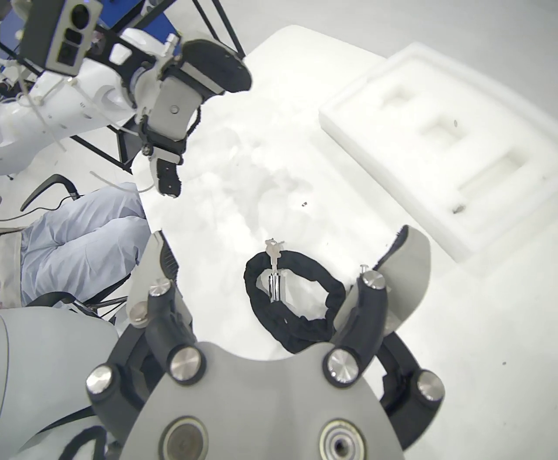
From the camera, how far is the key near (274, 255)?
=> ~326 millimeters.
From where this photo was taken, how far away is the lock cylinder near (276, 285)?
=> ~317 millimeters.
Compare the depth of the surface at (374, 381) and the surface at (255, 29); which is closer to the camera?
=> The surface at (374, 381).
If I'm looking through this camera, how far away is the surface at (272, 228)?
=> ~360 millimeters.
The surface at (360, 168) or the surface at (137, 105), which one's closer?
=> The surface at (137, 105).
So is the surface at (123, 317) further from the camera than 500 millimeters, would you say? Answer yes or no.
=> Yes.
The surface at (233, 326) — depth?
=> ~327 millimeters.
